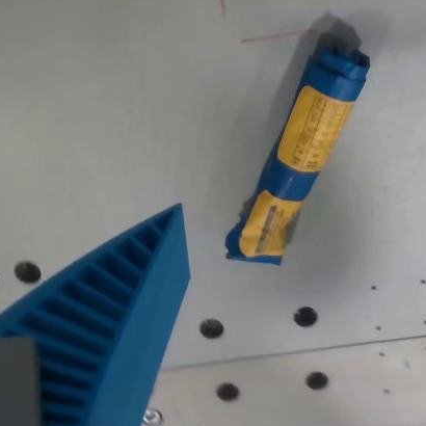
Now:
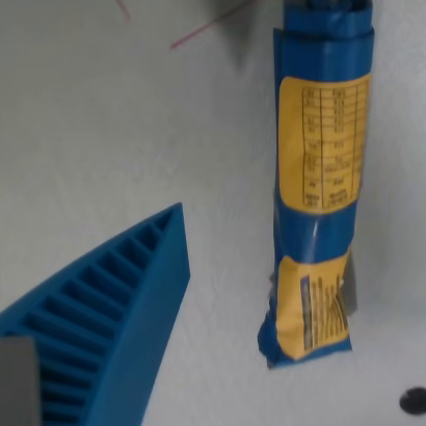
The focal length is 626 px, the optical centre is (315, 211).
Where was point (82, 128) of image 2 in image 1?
[167, 68]
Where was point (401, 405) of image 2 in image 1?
[294, 317]
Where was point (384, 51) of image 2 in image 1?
[365, 90]
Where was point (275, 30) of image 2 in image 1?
[310, 57]
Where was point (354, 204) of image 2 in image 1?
[318, 172]
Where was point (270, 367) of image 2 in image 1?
[228, 257]
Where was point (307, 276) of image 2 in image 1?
[275, 206]
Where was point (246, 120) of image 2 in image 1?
[269, 100]
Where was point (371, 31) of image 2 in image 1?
[364, 80]
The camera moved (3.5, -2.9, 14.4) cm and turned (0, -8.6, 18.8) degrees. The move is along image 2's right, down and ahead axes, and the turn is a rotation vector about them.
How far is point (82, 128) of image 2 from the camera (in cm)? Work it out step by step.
Same point in image 1: (167, 68)
Lens distortion: small
Corrected for the turn = (167, 68) rotated by (0, 8.6, -18.8) degrees = (225, 111)
Parallax in x = 225 − 82 = 143 px
Pixels from centre = 225 − 315 = -90 px
Depth = (focal length × move right − pixels from centre × move ahead) / parallax = (626 × 3.5 − (-90) × 14.4) / 143 = (2191 − (-1296)) / 143 = 3487 / 143 = 24.4 cm
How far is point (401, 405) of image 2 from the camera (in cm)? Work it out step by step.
Same point in image 1: (294, 317)
Lens distortion: small
Corrected for the turn = (294, 317) rotated by (0, 8.6, -18.8) degrees = (422, 304)
Parallax in y = 304 − 405 = -101 px
Pixels from centre = 304 − 211 = 93 px
Depth = (focal length × move down − pixels from centre × move ahead) / parallax = (626 × (-2.9) − 93 × 14.4) / (-101) = (-1815.4 − 1339.2) / (-101) = -3154.6 / (-101) = 31.2 cm
